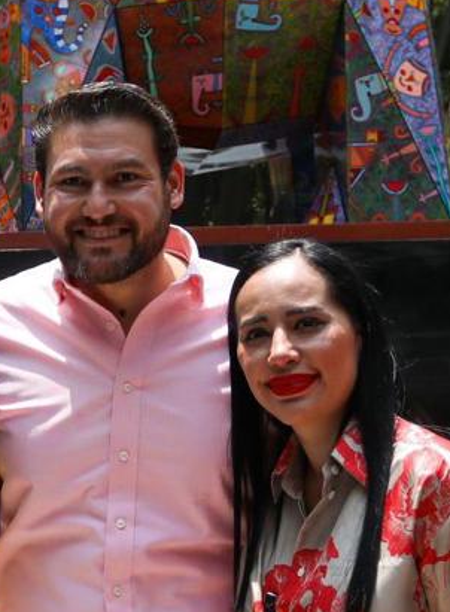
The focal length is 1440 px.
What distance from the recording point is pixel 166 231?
2677 mm

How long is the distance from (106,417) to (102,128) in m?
0.53

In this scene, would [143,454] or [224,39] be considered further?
[224,39]

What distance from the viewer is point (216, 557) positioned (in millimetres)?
2538

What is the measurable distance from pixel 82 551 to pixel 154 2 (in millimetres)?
4204

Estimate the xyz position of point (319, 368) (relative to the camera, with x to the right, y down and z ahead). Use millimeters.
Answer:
(148, 98, 2282)

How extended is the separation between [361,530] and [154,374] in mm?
535

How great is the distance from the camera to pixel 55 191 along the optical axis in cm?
264

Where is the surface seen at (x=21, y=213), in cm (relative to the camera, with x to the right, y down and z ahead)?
(-90, -41, 632)

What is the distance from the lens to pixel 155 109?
8.86ft

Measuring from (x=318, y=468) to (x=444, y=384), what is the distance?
3517mm

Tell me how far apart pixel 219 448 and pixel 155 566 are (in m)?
0.23

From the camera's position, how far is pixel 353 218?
662 cm

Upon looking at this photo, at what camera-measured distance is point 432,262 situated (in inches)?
229

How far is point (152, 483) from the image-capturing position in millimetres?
2524

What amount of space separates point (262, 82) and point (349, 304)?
14.6 ft

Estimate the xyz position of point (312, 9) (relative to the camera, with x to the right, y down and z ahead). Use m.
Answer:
(0.39, -1.33, 6.47)

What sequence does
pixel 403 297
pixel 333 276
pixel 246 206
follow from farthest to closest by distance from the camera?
pixel 246 206, pixel 403 297, pixel 333 276

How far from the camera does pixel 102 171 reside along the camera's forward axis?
2612mm

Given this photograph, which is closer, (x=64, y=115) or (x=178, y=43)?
(x=64, y=115)

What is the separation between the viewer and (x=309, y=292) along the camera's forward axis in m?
2.30

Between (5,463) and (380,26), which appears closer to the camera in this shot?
(5,463)

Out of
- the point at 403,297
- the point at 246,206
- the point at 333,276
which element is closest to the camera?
the point at 333,276
